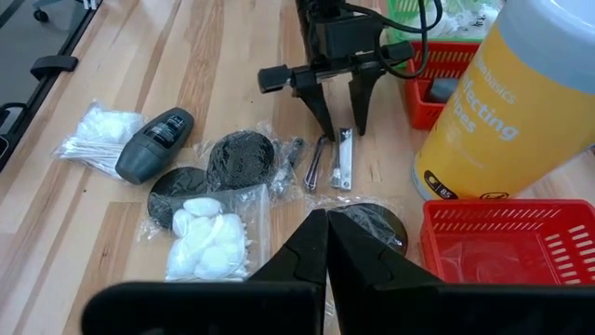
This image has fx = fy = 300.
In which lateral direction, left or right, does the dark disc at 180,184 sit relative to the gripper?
left
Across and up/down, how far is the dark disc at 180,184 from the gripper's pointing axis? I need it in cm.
left: 14.3cm / down: 7.8cm
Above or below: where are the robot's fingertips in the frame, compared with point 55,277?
above
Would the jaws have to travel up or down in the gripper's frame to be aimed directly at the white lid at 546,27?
up
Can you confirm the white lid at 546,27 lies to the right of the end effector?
yes
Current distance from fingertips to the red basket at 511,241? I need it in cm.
approximately 29.3cm
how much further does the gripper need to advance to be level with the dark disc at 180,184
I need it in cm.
approximately 21.4cm
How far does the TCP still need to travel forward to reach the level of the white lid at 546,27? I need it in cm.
approximately 8.5cm
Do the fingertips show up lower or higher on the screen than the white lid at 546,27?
lower
